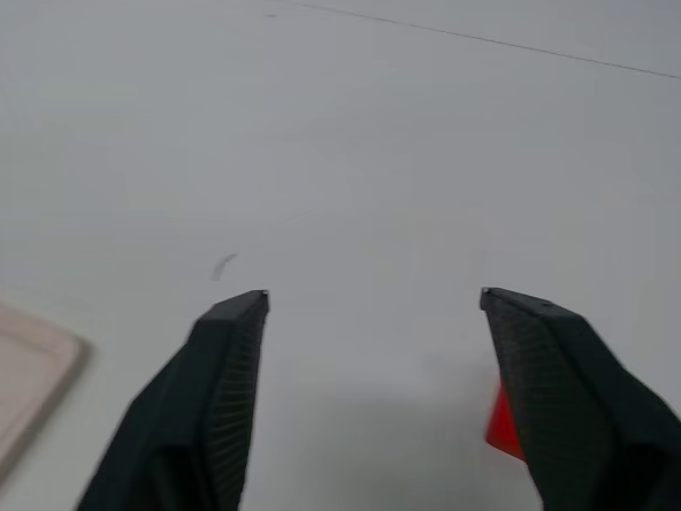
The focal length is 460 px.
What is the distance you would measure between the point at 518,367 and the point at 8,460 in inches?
6.06

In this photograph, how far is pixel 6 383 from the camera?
5.93 inches

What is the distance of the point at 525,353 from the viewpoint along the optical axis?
8.2cm

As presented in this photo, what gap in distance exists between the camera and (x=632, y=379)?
65 mm

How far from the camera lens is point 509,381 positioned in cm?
9.0

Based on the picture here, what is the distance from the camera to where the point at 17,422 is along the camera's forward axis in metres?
0.143

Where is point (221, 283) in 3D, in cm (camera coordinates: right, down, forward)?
(-4.7, 1.1, 17.9)

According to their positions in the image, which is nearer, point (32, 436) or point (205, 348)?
point (205, 348)

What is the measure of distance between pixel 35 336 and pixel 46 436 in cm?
3.8

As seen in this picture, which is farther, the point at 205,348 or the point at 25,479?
the point at 25,479

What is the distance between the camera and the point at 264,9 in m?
0.304

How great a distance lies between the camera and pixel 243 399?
0.248ft

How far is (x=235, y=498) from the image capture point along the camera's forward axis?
70mm

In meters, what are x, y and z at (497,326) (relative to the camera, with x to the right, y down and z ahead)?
(0.033, 0.015, 0.095)

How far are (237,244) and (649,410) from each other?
0.158 meters
